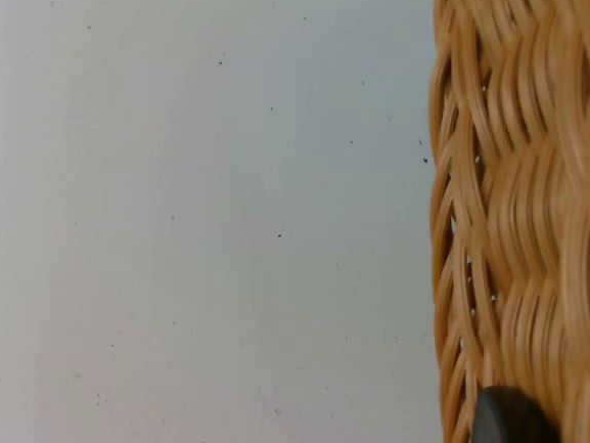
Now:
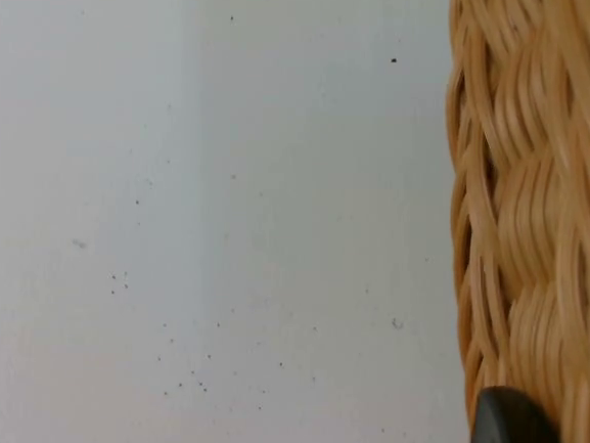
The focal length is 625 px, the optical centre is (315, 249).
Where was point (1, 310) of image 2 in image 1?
[32, 415]
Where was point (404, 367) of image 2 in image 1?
[282, 436]
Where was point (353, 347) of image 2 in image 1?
[249, 425]
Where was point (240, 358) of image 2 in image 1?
[178, 436]
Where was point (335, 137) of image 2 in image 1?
[242, 286]
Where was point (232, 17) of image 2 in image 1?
[175, 209]
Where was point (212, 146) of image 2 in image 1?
[161, 299]
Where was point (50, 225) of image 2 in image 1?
[60, 359]
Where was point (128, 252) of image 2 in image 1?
[108, 373]
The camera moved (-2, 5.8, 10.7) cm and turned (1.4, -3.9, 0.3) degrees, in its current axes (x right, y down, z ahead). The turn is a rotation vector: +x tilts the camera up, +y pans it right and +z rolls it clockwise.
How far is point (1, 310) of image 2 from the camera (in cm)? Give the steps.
In image 1: (32, 415)
Lens distortion: small
Without the rotation = (32, 415) rotated by (-1.4, 3.9, -0.3) degrees = (81, 428)
Disparity in y = 428 - 310 = 118 px
Pixels from centre = 428 - 249 = 179 px
Depth = (focal length * move down - pixels from centre * move ahead) / disparity = (625 * 5.8 - 179 * 10.7) / 118 = (3625 - 1915.3) / 118 = 1709.7 / 118 = 14.5 cm
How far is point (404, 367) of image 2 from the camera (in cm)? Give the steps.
In image 1: (282, 436)
Lens distortion: small
Without the rotation = (282, 436) rotated by (-1.4, 3.9, -0.3) degrees = (326, 453)
Disparity in y = 453 - 367 = 86 px
Pixels from centre = 453 - 249 = 204 px
Depth = (focal length * move down - pixels from centre * move ahead) / disparity = (625 * 5.8 - 204 * 10.7) / 86 = (3625 - 2182.8) / 86 = 1442.2 / 86 = 16.8 cm
